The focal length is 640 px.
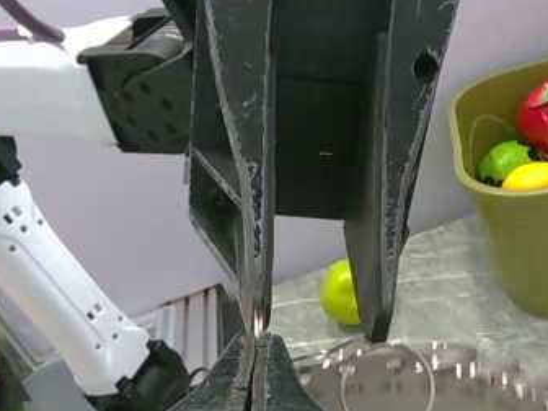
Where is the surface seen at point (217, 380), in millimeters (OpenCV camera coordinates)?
(-10, 30, 108)

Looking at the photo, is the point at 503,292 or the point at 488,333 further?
the point at 503,292

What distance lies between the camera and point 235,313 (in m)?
0.844

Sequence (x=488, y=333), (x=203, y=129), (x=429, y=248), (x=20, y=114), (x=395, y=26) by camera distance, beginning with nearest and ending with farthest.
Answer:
(x=395, y=26)
(x=203, y=129)
(x=20, y=114)
(x=488, y=333)
(x=429, y=248)

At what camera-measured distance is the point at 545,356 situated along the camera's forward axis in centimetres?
60.1

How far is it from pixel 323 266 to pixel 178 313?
21.3 centimetres

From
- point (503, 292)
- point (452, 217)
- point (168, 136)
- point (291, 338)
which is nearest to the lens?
point (168, 136)

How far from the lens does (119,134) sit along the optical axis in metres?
0.367

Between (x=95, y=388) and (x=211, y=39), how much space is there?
17.25 inches

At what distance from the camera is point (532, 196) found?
21.64 inches

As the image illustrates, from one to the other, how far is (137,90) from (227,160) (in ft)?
0.458

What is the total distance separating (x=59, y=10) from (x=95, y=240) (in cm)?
29.7

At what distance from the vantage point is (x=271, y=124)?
18.5 cm

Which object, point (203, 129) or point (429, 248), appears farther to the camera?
point (429, 248)

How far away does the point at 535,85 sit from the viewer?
0.762m

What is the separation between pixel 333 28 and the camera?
209 mm

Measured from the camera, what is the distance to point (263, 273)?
166mm

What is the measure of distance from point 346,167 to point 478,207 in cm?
41.6

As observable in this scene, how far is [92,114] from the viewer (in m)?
0.370

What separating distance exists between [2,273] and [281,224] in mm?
419

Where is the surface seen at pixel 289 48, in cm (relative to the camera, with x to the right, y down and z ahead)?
(0.5, -5.0, 21.2)

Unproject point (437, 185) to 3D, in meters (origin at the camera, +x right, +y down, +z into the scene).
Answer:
(0.216, -0.026, 0.851)

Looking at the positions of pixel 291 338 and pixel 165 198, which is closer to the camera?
pixel 291 338
